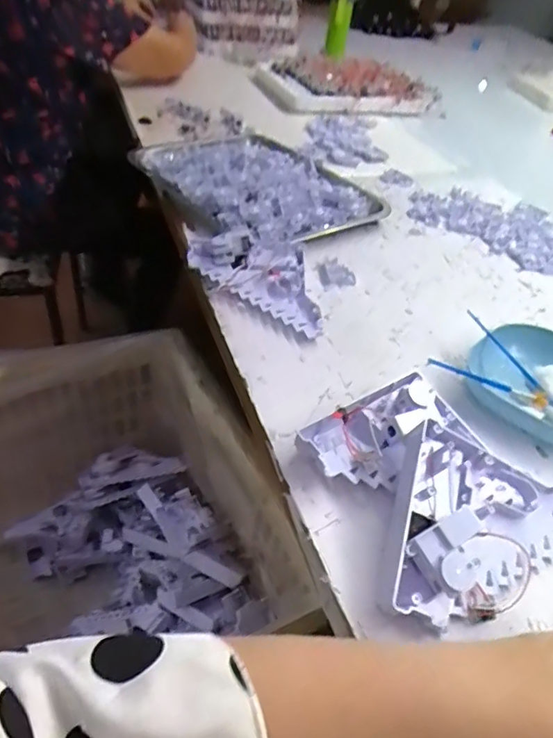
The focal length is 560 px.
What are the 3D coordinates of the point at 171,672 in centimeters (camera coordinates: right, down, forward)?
(-4.5, 13.0, 24.1)

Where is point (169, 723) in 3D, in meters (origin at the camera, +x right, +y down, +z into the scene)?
(-0.043, 0.142, 0.224)

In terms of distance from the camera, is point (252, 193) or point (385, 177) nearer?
point (252, 193)

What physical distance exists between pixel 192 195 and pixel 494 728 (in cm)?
68.8

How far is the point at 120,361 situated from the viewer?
105.9cm

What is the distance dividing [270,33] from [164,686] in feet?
5.781

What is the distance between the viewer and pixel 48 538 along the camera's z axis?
108.8 centimetres

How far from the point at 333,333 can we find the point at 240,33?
142.8 cm

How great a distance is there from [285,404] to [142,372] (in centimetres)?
65.4

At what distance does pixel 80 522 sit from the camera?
3.575 feet

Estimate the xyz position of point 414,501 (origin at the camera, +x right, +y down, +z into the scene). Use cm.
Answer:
(9.4, 9.0, 38.0)

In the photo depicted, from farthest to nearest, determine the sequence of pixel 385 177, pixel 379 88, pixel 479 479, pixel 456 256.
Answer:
pixel 379 88
pixel 385 177
pixel 456 256
pixel 479 479

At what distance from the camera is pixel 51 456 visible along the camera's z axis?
105.5 cm

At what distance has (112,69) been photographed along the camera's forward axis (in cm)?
116.4

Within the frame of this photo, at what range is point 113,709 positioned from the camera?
226 mm

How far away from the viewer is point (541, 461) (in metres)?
0.478

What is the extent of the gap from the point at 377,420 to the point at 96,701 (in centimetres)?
29.4

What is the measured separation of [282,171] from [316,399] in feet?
1.477

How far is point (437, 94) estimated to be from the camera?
127.1 cm

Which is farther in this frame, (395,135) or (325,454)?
(395,135)

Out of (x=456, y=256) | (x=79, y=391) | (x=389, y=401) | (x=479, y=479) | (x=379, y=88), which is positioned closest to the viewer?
(x=479, y=479)

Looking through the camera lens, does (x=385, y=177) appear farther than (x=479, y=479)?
Yes

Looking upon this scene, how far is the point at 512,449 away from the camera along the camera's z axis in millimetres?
485
